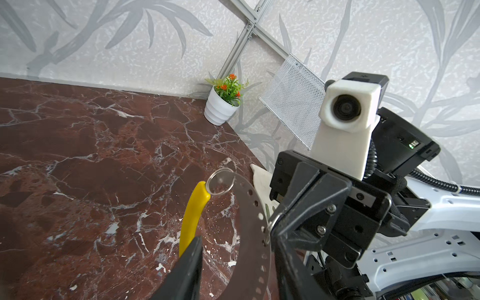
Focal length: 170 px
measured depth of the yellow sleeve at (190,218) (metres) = 0.12
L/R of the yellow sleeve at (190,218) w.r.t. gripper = left
